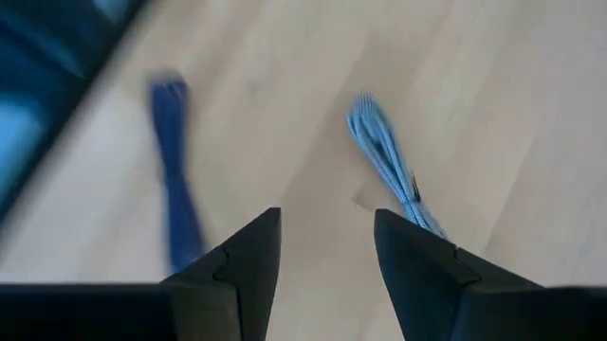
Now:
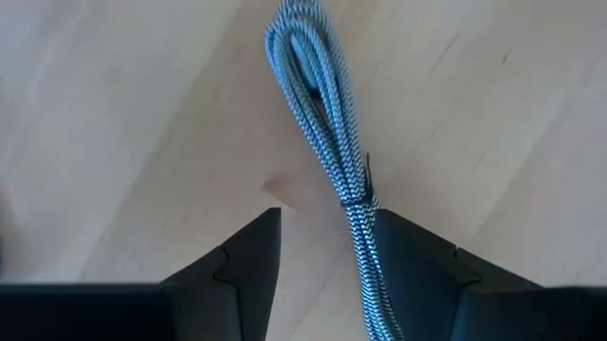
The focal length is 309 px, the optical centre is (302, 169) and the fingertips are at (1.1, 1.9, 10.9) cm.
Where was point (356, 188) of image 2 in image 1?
[410, 192]
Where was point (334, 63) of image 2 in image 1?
[388, 127]
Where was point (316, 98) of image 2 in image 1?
[379, 148]
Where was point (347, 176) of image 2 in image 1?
[404, 186]
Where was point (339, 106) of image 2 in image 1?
[393, 149]
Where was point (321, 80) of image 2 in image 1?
[382, 137]
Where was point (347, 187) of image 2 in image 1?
[404, 192]
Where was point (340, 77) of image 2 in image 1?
[393, 133]
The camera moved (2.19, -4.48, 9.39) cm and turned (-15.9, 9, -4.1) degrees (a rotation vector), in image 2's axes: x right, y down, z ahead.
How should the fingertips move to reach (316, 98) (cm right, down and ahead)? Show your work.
Same point in image 1: (379, 148)
Lens distortion: small
Corrected for the turn = (379, 148) rotated by (15.9, -9, 4.1) degrees = (336, 64)
Shift in y = 64 - 98 = -34 px
Pixels from centre = 64 - 169 = -105 px
Depth = (focal length * move down - pixels from centre * move ahead) / shift = (309 * (-4.48) - (-105) * 9.39) / (-34) = (-1384.32 - (-985.95)) / (-34) = -398.37 / (-34) = 11.7 cm
Right of the camera = (x - centre x) * depth / focal length = (316 - 302) * 11.7 / 309 = 0.5 cm
Down from the camera = (y - centre y) * depth / focal length = (98 - 169) * 11.7 / 309 = -2.7 cm
From the fingertips = (right, down, depth) - fingertips = (0.5, -2.7, 11.7) - (1.1, 1.9, 10.9) = (-0.6, -4.6, 0.8) cm
Between the fingers? no
